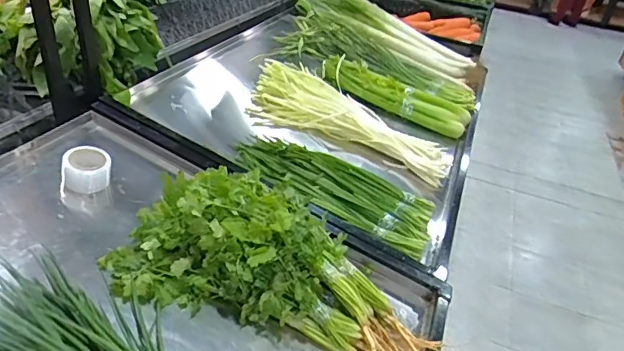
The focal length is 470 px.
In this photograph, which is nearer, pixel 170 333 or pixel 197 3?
pixel 170 333

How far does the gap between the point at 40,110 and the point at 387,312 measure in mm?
675

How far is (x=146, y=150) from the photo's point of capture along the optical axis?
2.787 ft

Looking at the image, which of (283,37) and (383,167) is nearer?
(383,167)

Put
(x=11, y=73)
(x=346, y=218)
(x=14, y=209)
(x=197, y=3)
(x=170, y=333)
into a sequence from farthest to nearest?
(x=197, y=3), (x=11, y=73), (x=346, y=218), (x=14, y=209), (x=170, y=333)

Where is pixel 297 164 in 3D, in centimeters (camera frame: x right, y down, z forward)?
(-2.8, -2.0, 90.0)

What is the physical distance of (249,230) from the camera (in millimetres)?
640

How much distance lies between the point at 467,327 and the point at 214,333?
1342mm

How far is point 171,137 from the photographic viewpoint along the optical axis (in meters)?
0.890

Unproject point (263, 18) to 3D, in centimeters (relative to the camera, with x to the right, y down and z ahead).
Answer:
(-15.0, -48.7, 146.1)

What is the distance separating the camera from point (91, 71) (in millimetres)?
863

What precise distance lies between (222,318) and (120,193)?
0.265 meters

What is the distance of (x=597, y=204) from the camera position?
255.3cm

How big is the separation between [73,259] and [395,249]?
488 mm

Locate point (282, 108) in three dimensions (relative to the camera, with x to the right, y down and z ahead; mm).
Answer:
(-65, -149, 1053)

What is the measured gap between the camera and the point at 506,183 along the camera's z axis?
2.420 meters

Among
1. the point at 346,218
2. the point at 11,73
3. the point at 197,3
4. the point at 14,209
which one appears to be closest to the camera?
the point at 14,209

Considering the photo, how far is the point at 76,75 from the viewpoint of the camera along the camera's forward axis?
896 millimetres

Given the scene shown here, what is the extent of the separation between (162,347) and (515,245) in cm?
199.0

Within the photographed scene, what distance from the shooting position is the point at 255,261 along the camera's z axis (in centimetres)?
62.5

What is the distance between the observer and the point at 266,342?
62.7cm

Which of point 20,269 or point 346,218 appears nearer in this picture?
point 20,269

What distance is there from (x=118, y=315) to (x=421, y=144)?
73.5 cm
